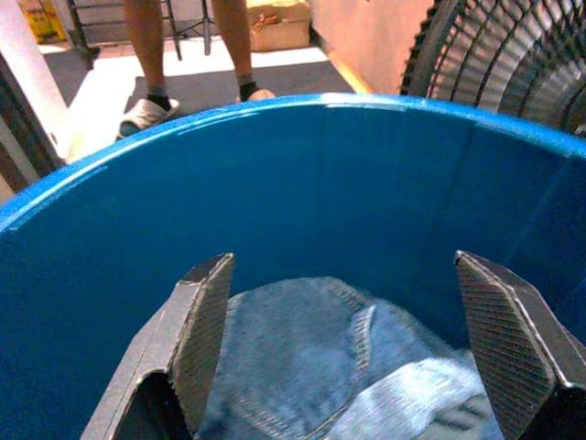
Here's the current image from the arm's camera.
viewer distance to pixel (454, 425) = 200 mm
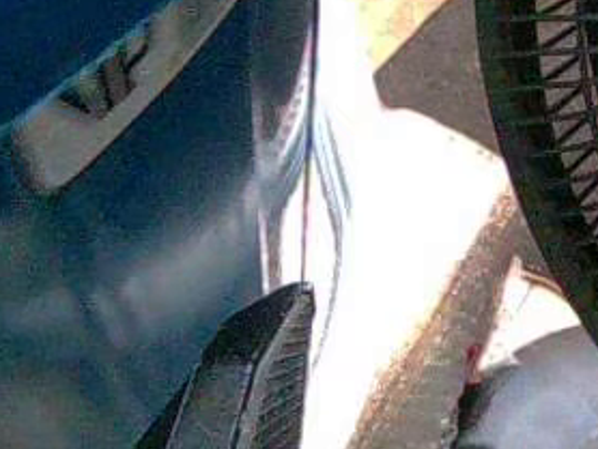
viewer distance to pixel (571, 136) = 253 mm
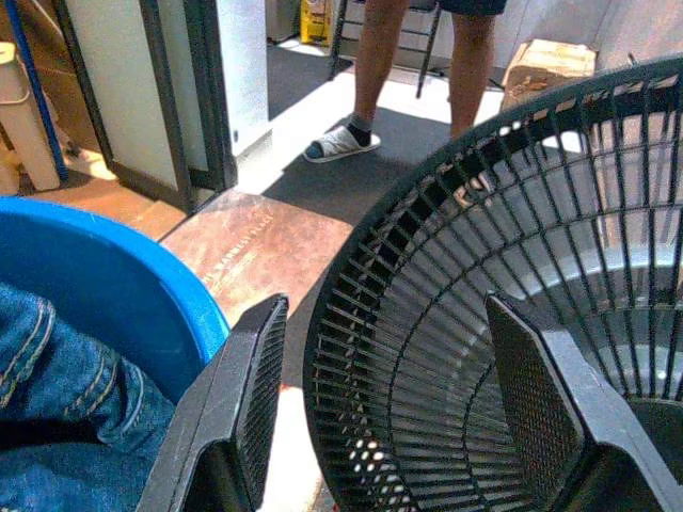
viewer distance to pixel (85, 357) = 223 mm
